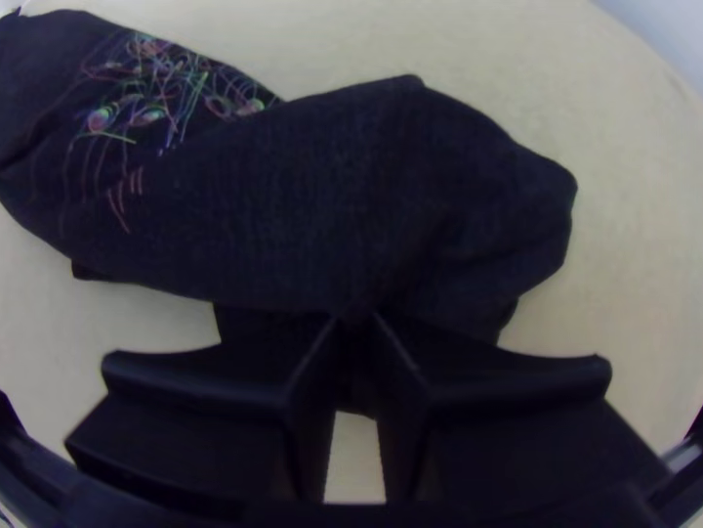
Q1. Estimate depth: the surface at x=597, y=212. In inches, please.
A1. 6.4 inches

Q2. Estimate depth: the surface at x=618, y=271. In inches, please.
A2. 6.1 inches

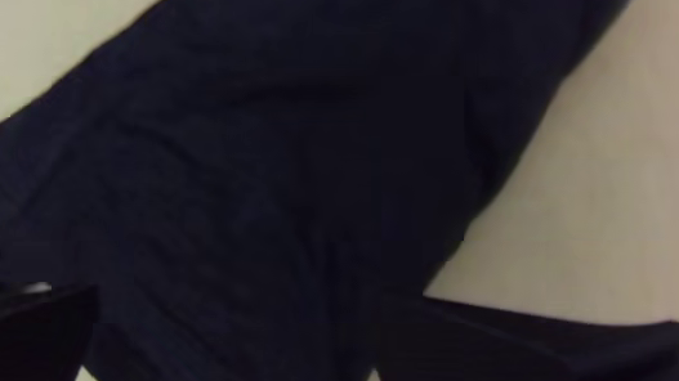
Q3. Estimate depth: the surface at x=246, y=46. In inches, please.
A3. 8.9 inches

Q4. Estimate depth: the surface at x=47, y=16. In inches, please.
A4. 9.0 inches

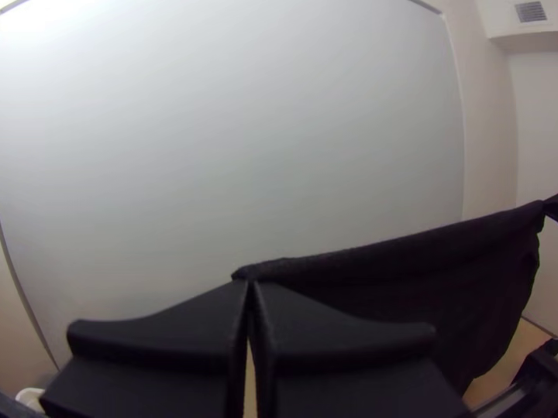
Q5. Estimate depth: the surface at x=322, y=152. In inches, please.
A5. 30.3 inches

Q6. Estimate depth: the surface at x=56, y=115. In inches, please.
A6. 19.5 inches

